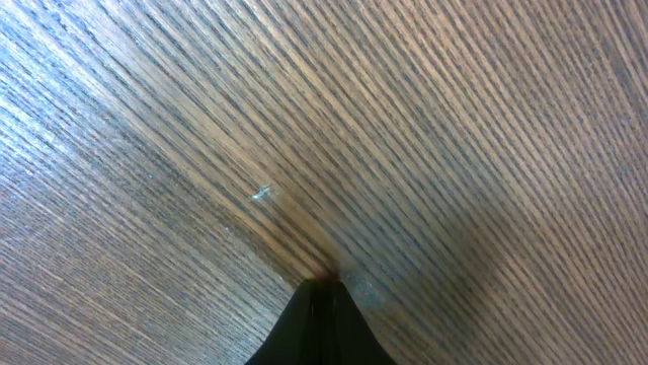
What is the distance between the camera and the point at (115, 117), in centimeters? About 7.5 cm.
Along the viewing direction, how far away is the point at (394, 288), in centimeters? Estimated at 9.9 cm.
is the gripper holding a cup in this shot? no, no cup there
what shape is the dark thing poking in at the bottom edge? tapered, like a triangle with a blunt top
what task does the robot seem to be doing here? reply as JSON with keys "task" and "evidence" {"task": "unclear", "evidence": "only a bare wood-grain surface and the dark gripper tip are in view, no object being handled"}
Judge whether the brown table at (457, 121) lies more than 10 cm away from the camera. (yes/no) no
